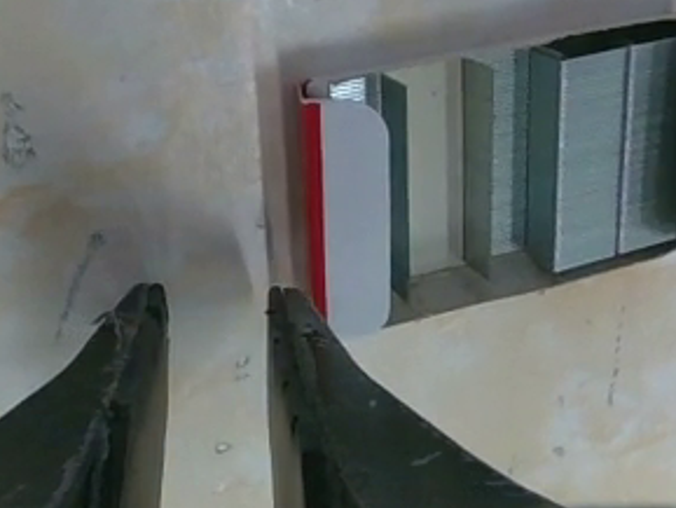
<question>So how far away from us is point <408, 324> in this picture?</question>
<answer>17.5 cm</answer>
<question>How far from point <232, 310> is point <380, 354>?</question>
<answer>3.0 cm</answer>
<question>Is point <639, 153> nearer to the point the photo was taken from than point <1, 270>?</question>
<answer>no</answer>
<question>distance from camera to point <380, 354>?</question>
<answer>17.5 cm</answer>
